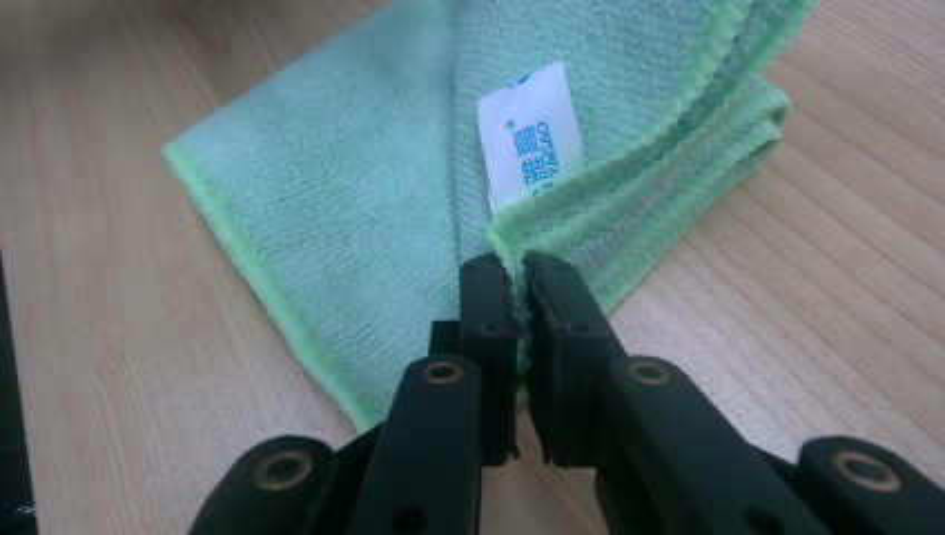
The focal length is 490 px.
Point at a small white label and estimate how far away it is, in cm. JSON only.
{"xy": [529, 134], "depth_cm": 10.5}
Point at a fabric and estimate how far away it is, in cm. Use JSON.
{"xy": [328, 170], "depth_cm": 13.9}
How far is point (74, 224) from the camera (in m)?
0.161
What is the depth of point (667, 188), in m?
0.098
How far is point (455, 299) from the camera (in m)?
0.101
